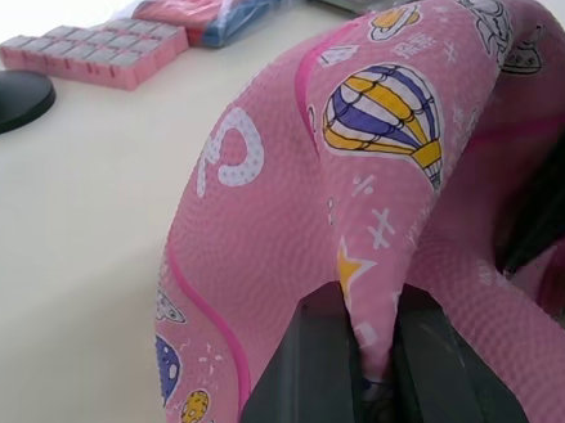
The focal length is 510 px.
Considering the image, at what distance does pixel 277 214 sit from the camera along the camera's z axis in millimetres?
113

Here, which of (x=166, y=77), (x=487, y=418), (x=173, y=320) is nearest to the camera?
(x=487, y=418)

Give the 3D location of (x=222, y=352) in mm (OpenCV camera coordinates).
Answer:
(-15, 35, 125)

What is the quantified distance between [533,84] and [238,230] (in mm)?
87

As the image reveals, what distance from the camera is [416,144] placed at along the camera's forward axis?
82 millimetres

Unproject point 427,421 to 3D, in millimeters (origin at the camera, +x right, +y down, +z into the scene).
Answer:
(17, 25, 58)

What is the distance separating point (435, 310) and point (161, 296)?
0.090m

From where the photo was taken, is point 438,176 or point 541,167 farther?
point 541,167

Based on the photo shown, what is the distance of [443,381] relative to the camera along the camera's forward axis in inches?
2.45

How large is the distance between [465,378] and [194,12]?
1.608 ft

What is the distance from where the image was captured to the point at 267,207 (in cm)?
11.5

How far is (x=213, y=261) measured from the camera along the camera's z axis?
0.126 metres

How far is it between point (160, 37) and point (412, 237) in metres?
0.450

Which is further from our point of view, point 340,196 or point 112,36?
point 112,36

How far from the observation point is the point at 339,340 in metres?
0.067

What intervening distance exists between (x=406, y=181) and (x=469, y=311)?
0.043 meters

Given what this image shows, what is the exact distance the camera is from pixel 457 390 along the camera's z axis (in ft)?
0.202

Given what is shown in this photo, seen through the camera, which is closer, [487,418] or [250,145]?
[487,418]

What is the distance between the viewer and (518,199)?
151 millimetres

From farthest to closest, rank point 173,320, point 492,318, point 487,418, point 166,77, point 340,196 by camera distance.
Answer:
point 166,77 → point 173,320 → point 492,318 → point 340,196 → point 487,418

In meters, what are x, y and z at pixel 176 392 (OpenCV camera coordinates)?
(-0.028, 0.049, 0.135)

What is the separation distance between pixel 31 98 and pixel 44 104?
0.013 metres

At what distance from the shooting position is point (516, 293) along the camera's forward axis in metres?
0.113
